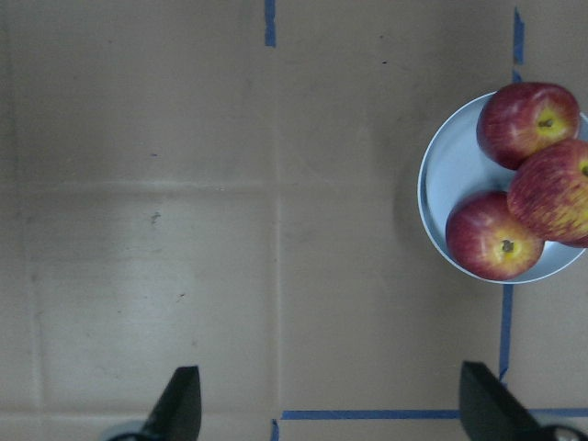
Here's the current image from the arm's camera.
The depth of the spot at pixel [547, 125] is 34.3 cm.
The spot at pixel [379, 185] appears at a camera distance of 41.8 cm.
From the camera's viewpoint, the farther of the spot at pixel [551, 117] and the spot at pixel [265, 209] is the spot at pixel [265, 209].
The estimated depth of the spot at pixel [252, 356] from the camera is 43.5 cm.
